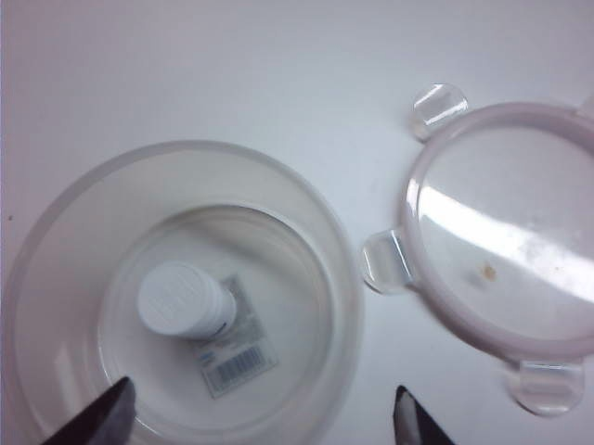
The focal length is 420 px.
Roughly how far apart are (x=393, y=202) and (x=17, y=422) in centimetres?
25.3

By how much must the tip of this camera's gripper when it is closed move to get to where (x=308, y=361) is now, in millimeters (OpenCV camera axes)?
(12, 42, 143)

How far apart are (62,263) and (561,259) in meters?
0.30

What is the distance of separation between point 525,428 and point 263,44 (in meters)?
0.29

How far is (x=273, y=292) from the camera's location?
25.1 centimetres

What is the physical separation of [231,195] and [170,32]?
0.14 m

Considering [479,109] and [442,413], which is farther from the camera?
[479,109]

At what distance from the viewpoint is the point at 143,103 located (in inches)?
11.70

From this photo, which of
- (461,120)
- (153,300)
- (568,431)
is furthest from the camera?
(461,120)

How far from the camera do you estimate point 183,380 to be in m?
0.24

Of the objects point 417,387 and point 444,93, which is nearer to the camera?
point 417,387

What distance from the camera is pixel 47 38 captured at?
319mm

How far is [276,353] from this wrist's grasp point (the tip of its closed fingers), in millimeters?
150

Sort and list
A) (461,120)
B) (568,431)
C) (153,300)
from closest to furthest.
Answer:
(153,300) → (568,431) → (461,120)

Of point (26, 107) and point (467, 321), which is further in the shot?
point (26, 107)

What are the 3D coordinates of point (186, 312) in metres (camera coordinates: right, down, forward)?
(-0.050, 0.040, 0.184)

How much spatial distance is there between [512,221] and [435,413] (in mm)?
122

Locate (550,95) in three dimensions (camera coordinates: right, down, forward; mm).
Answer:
(164, -83, 280)

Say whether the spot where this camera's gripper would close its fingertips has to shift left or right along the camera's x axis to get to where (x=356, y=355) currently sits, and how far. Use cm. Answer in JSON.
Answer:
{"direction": "right", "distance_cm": 4.0}

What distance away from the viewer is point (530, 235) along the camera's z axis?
25.4cm

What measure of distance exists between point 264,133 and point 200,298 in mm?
137

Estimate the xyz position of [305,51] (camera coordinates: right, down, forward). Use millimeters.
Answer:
(2, -121, 302)

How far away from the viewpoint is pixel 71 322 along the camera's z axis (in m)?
0.25

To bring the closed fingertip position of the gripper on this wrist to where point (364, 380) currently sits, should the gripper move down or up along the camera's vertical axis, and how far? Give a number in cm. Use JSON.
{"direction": "down", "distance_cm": 5.1}

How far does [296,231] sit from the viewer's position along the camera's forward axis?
26.2 centimetres

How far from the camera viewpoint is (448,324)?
0.792 feet

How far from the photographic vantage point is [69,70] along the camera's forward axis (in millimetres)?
309
